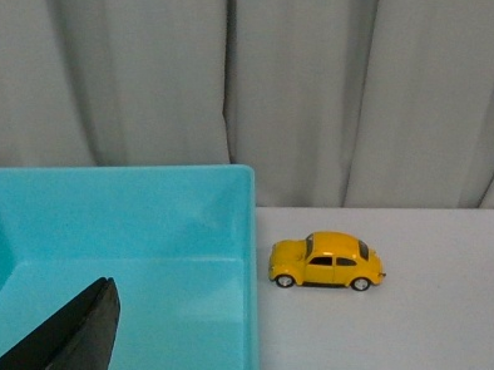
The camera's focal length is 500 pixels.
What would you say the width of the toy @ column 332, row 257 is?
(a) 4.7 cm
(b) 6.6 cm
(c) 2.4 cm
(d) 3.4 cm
a
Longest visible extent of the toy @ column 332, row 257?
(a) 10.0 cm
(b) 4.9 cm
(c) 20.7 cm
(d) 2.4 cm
a
